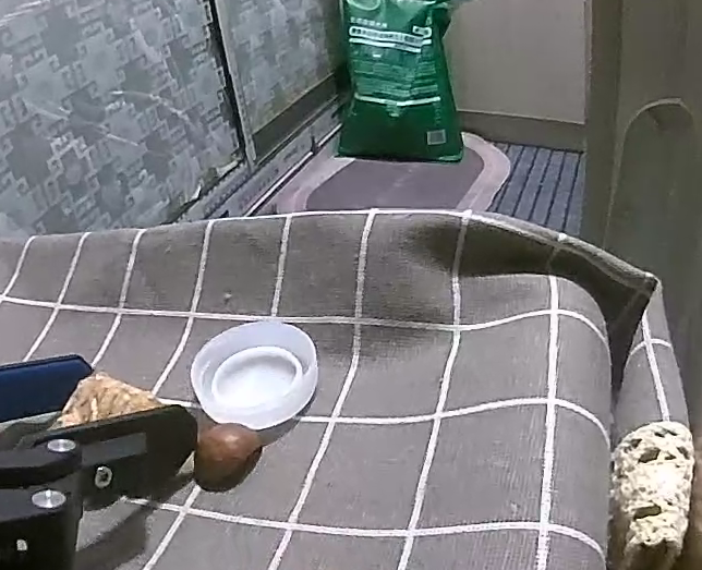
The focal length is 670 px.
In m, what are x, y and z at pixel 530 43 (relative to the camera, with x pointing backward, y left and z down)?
(-1.309, -0.372, -0.518)

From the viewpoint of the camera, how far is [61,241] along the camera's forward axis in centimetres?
27.8

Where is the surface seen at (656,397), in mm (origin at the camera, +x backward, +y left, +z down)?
(-175, -88, 28)

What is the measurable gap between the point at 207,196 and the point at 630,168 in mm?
748

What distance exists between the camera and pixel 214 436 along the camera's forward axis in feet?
0.605

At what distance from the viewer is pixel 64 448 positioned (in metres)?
0.140

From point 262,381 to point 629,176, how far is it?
392 millimetres

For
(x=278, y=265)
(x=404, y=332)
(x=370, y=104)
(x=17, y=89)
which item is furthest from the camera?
(x=370, y=104)

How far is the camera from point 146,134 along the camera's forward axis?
93.0 centimetres

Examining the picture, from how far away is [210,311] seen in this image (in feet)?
0.795

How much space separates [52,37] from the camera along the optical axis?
2.403 feet

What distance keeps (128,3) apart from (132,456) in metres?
0.857

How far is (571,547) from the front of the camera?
0.135 m

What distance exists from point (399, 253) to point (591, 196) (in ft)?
1.206

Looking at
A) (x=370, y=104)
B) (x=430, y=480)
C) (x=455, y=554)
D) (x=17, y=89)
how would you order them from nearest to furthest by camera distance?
(x=455, y=554)
(x=430, y=480)
(x=17, y=89)
(x=370, y=104)

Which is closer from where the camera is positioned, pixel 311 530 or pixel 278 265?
pixel 311 530

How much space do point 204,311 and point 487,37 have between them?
126.7cm

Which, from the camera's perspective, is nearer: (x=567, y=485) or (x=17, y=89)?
(x=567, y=485)

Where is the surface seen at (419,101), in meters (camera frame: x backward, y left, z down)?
(-1.337, -0.140, -0.379)

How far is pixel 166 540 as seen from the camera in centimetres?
16.3

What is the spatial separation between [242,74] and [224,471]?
109.8 centimetres

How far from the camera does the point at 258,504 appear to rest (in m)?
0.172

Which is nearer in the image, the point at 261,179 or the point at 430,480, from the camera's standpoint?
the point at 430,480
